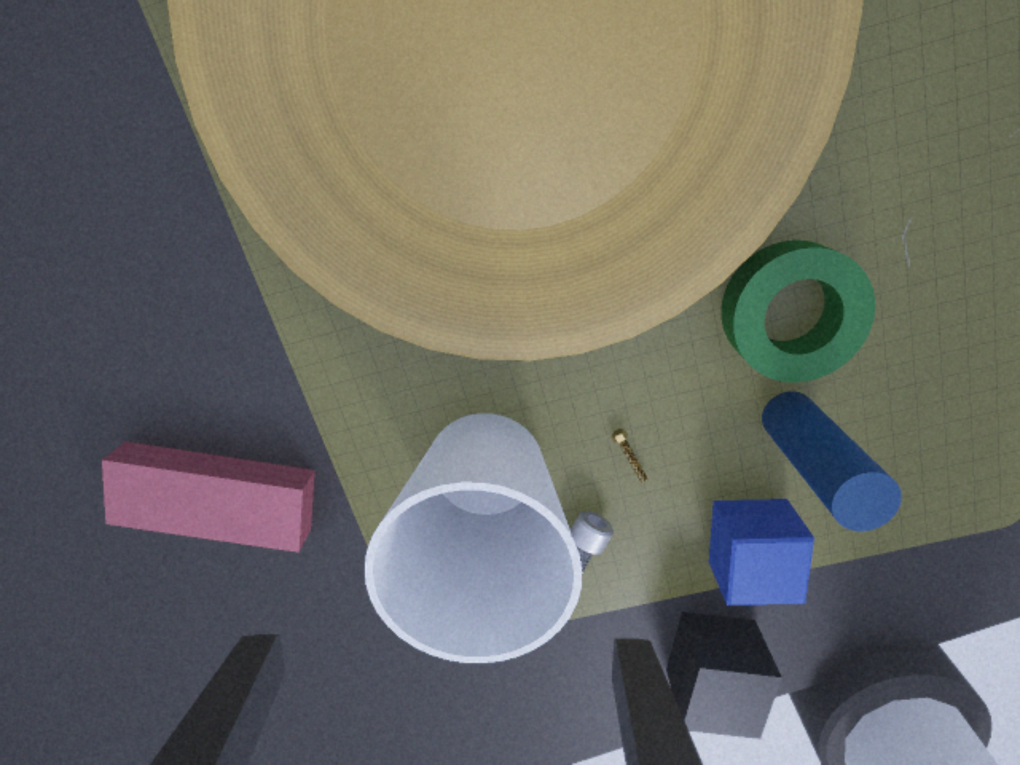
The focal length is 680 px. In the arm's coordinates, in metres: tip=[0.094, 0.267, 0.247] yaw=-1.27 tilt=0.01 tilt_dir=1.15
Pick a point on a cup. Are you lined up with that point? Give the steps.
Cup: at (475, 547)
Where the gripper would land: (488, 370)
Error right in the image ~ -0.005 m
Error up in the image ~ -0.077 m
Image right, in the arm's axes = (cos(yaw), sin(yaw)) = (cos(-1.27), sin(-1.27)) = (0.296, -0.955)
Image up, in the arm's axes = (-sin(yaw), cos(yaw)) = (0.955, 0.296)
Move = error right * image right + error up * image up = -0.005 * (0.296, -0.955) + (-0.077) * (0.955, 0.296) = (-0.075, -0.018) m
Target = tip + move = (0.094, 0.267) + (-0.075, -0.018) = (0.019, 0.249) m
Length of the move = sqrt((-0.075)**2 + (-0.018)**2) = 0.077 m
Lined up (within 0.02 m)? 0.077 >= 0.02, so no
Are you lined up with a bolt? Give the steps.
Bolt: at (628, 453)
Where the gripper would land: (488, 370)
Error right in the image ~ 0.066 m
Error up in the image ~ -0.039 m
Image right, in the arm's axes = (cos(yaw), sin(yaw)) = (cos(-1.27), sin(-1.27)) = (0.296, -0.955)
Image up, in the arm's axes = (-sin(yaw), cos(yaw)) = (0.955, 0.296)
Move = error right * image right + error up * image up = 0.066 * (0.296, -0.955) + (-0.039) * (0.955, 0.296) = (-0.018, -0.075) m
Target = tip + move = (0.094, 0.267) + (-0.018, -0.075) = (0.076, 0.192) m
Length of the move = sqrt((-0.018)**2 + (-0.075)**2) = 0.077 m
Lined up (within 0.02 m)? 0.077 >= 0.02, so no
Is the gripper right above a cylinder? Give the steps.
Cylinder: at (831, 462)
Where the gripper would land: (488, 370)
Error right in the image ~ 0.130 m
Error up in the image ~ -0.012 m
Image right, in the arm's axes = (cos(yaw), sin(yaw)) = (cos(-1.27), sin(-1.27)) = (0.296, -0.955)
Image up, in the arm's axes = (-sin(yaw), cos(yaw)) = (0.955, 0.296)
Move = error right * image right + error up * image up = 0.130 * (0.296, -0.955) + (-0.012) * (0.955, 0.296) = (0.027, -0.128) m
Target = tip + move = (0.094, 0.267) + (0.027, -0.128) = (0.121, 0.139) m
Length of the move = sqrt(0.027**2 + (-0.128)**2) = 0.131 m
Lined up (within 0.02 m)? 0.131 >= 0.02, so no
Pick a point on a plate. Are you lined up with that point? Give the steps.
Plate: at (513, 152)
Where the gripper would land: (488, 370)
Error right in the image ~ 0.011 m
Error up in the image ~ 0.094 m
Image right, in the arm's axes = (cos(yaw), sin(yaw)) = (cos(-1.27), sin(-1.27)) = (0.296, -0.955)
Image up, in the arm's axes = (-sin(yaw), cos(yaw)) = (0.955, 0.296)
Move = error right * image right + error up * image up = 0.011 * (0.296, -0.955) + 0.094 * (0.955, 0.296) = (0.093, 0.017) m
Target = tip + move = (0.094, 0.267) + (0.093, 0.017) = (0.187, 0.284) m
Length of the move = sqrt(0.093**2 + 0.017**2) = 0.095 m
Lined up (within 0.02 m)? 0.095 >= 0.02, so no
